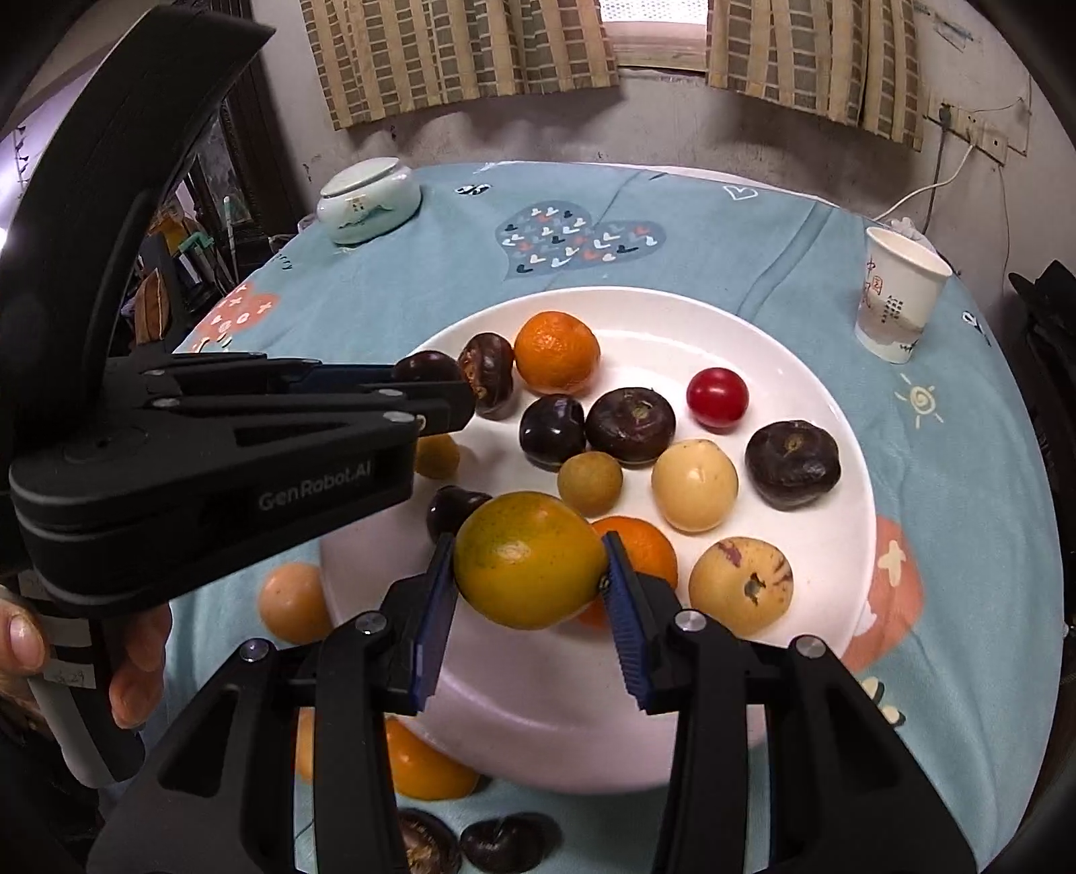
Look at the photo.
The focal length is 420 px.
farther target (the white oval plate, the orange fruit near (558, 353)) ... The orange fruit
width of the dark plum near (555, 423) in scene ... 3 centimetres
distance from the white oval plate near (536, 708) to the orange fruit near (558, 353) ... 16 centimetres
